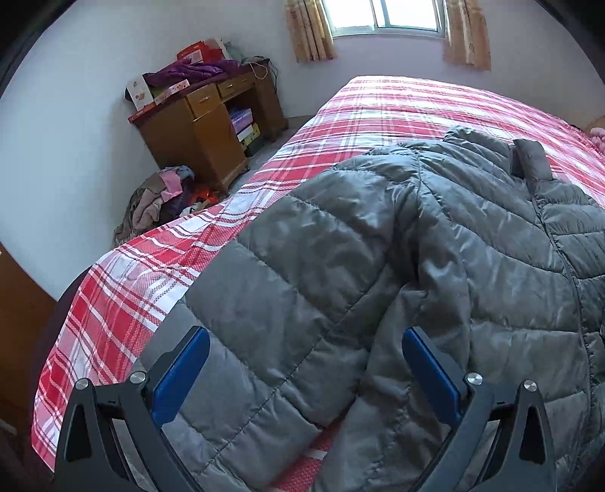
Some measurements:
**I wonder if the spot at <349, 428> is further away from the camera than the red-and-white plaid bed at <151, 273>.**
no

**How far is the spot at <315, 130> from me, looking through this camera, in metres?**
0.43 metres

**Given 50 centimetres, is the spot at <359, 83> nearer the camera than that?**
no

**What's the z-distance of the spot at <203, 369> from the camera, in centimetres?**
14 centimetres

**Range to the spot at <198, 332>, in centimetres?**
10 centimetres

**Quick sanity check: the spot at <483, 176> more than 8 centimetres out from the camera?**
yes

